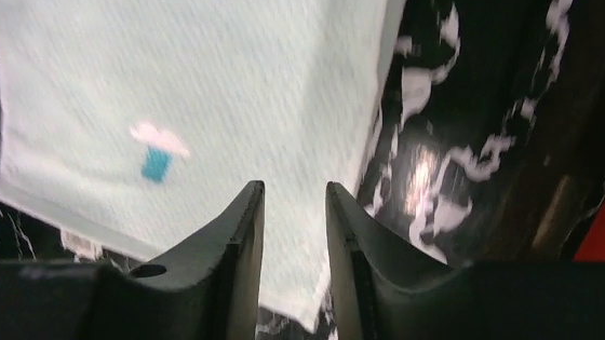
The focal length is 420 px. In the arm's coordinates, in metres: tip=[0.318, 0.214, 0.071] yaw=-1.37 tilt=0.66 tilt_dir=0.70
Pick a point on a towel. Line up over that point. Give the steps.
Towel: at (192, 29)
Where the gripper would land: (335, 145)
Gap right in the image ≈ -0.073 m
Gap up in the image ≈ 0.052 m
Image right, in the arm's axes = (cos(yaw), sin(yaw)) = (cos(-1.37), sin(-1.37)) = (0.199, -0.980)
Image up, in the arm's axes = (-sin(yaw), cos(yaw)) = (0.980, 0.199)
Move = gap right · image right + gap up · image up = -0.073 · (0.199, -0.980) + 0.052 · (0.980, 0.199) = (0.036, 0.082) m
Goal = tip + move = (0.318, 0.214) + (0.036, 0.082) = (0.354, 0.296) m
Distance to move = √(0.036² + 0.082²) = 0.090 m
Already lined up (within 0.02 m)? 0.090 ≥ 0.02, so no
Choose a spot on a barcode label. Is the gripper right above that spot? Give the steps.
Barcode label: at (90, 252)
Where the gripper would land: (335, 145)
Gap right in the image ≈ -0.182 m
Gap up in the image ≈ -0.103 m
Image right, in the arm's axes = (cos(yaw), sin(yaw)) = (cos(-1.37), sin(-1.37)) = (0.199, -0.980)
Image up, in the arm's axes = (-sin(yaw), cos(yaw)) = (0.980, 0.199)
Move = gap right · image right + gap up · image up = -0.182 · (0.199, -0.980) + (-0.103) · (0.980, 0.199) = (-0.137, 0.158) m
Goal = tip + move = (0.318, 0.214) + (-0.137, 0.158) = (0.181, 0.372) m
Distance to move = √((-0.137)² + 0.158²) = 0.209 m
Lined up (within 0.02 m)? 0.209 ≥ 0.02, so no
